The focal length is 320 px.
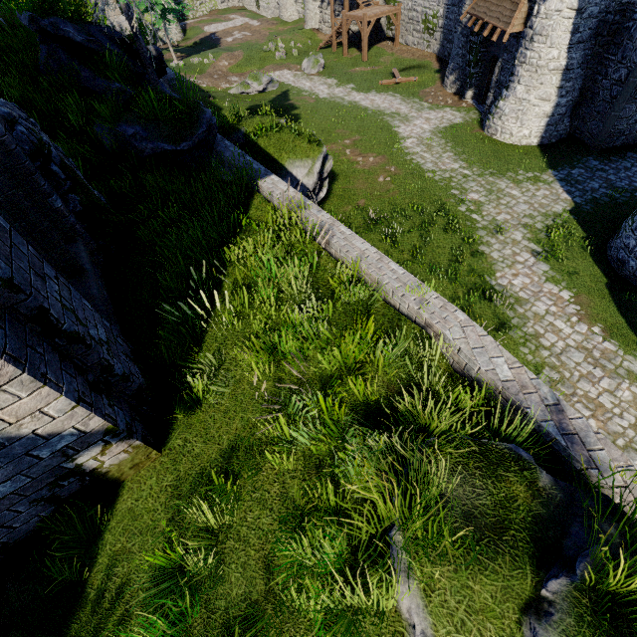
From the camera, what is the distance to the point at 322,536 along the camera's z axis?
3.28 m

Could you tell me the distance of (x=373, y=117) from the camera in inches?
869

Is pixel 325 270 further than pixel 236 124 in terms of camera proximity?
No

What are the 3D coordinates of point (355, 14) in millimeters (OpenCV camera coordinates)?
(3283, -26746, 28016)

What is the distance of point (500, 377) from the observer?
13.8 feet

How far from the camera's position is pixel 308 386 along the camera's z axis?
406 centimetres

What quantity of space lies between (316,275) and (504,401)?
360 centimetres

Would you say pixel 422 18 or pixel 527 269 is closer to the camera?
pixel 527 269

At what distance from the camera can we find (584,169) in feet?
51.0

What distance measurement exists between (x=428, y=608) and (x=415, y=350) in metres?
2.81

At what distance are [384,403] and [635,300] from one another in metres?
11.7

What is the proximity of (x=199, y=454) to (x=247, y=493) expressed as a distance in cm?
79

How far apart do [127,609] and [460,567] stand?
3.13m

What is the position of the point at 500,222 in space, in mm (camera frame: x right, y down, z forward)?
(7842, -4146, 13750)

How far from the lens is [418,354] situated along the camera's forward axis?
457 cm

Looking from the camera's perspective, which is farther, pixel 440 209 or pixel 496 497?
pixel 440 209

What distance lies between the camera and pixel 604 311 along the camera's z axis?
10.4m

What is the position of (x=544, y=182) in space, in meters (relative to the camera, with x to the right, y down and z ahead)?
(10.83, -6.50, 15.23)

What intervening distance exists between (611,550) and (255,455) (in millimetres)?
3353

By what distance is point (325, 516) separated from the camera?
3.22 m

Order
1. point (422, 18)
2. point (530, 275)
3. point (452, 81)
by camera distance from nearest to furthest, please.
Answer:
point (530, 275)
point (452, 81)
point (422, 18)

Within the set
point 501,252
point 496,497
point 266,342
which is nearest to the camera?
point 496,497

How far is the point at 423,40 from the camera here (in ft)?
94.9
